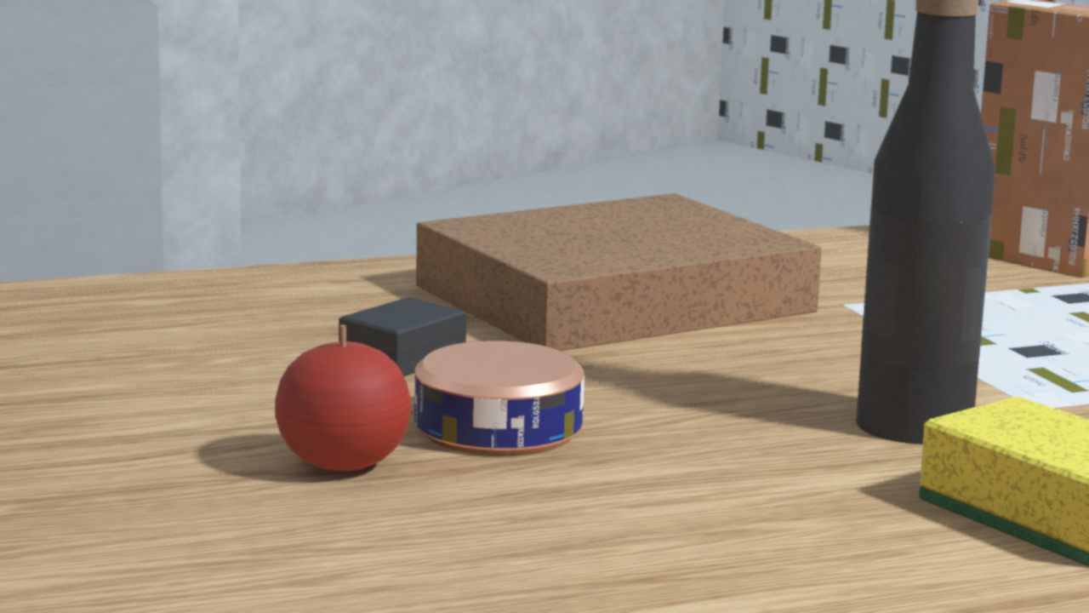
What's the depth of the box at pixel [616, 270] in this frame (cm)?
Answer: 124.6
Are the camera and point [1025, 452] separated by more than 200cm? Return a boolean.
Answer: false
Range to the can at pixel [498, 398] (cm)?
Answer: 105.1
which one closer to camera, point [200, 114] or point [459, 444]?
Answer: point [459, 444]
Give the depth of point [399, 417] relative to the camera. In cm, please.
Answer: 102.1
